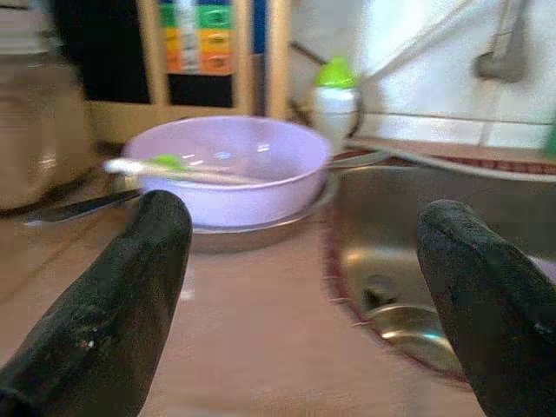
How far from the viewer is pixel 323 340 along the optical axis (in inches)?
7.23

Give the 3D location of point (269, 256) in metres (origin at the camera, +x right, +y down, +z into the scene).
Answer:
(-0.007, 0.033, 0.248)

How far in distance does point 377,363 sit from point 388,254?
325 mm

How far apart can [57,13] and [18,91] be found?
0.446 ft

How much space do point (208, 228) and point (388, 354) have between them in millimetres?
130

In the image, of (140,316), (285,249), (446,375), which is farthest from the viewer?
(285,249)

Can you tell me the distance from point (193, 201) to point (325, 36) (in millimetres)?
360

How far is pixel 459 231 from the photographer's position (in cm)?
8.3

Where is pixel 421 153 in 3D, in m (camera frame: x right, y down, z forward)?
(0.192, -0.076, 0.468)

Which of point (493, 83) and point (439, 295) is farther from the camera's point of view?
point (493, 83)

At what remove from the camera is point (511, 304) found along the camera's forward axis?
6.3cm

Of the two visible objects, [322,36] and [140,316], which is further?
[322,36]

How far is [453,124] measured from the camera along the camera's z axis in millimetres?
507

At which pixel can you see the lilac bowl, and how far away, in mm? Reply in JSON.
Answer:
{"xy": [225, 162], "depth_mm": 295}

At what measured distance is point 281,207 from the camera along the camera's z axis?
0.237m

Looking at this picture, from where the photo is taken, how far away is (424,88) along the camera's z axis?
489 millimetres

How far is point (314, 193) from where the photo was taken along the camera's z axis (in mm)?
259

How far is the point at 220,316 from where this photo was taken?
0.644 feet
